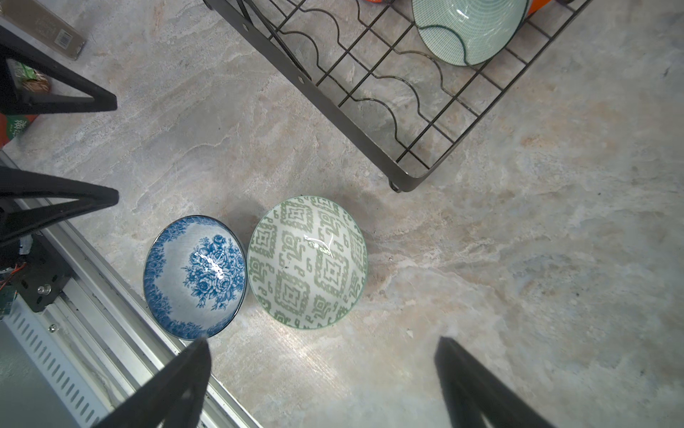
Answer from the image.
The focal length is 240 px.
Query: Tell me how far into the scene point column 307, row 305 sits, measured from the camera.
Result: Approximately 25.3 cm
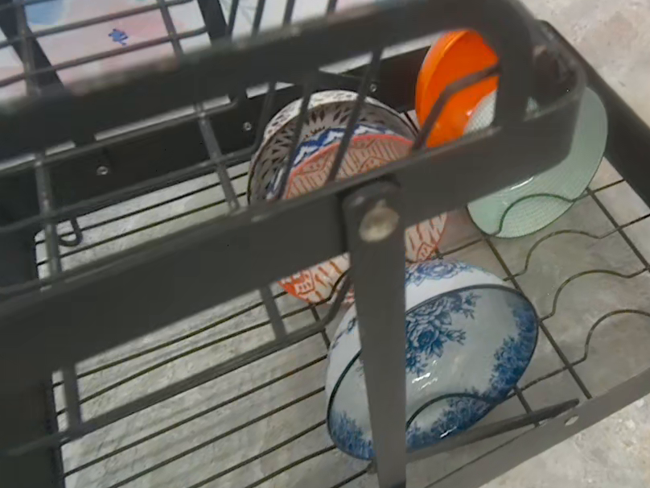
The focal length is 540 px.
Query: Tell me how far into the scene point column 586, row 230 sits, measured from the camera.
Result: Approximately 38.3 cm
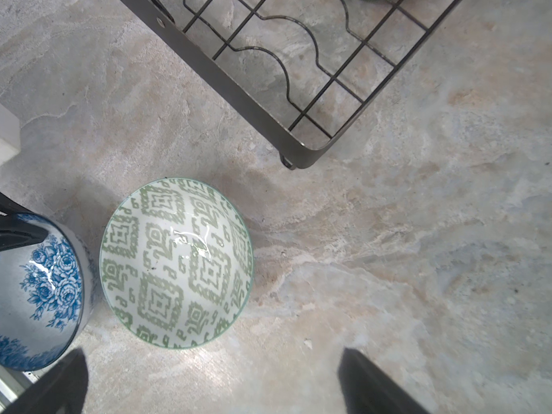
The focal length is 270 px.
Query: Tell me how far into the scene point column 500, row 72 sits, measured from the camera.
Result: Approximately 27.4 cm
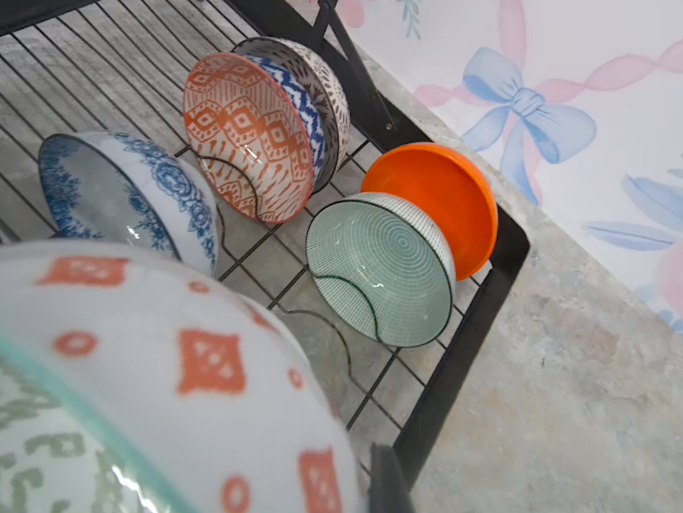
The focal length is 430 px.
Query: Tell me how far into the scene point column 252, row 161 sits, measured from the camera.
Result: Approximately 35.2 cm
